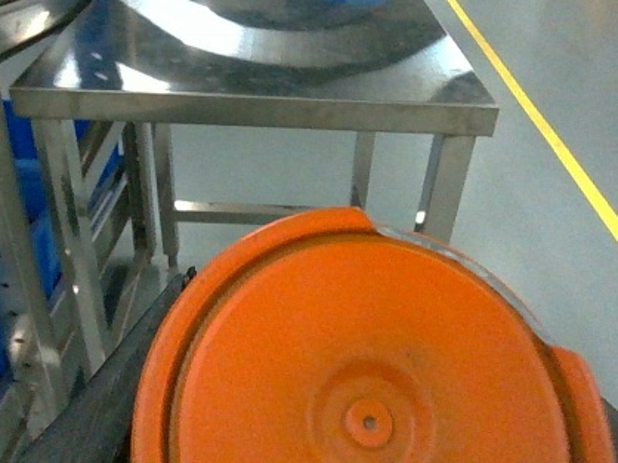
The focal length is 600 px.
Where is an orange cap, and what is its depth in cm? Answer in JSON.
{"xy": [339, 358], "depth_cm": 6.6}
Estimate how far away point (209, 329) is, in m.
0.066
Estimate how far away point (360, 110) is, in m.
0.671
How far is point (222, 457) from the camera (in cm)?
6.4
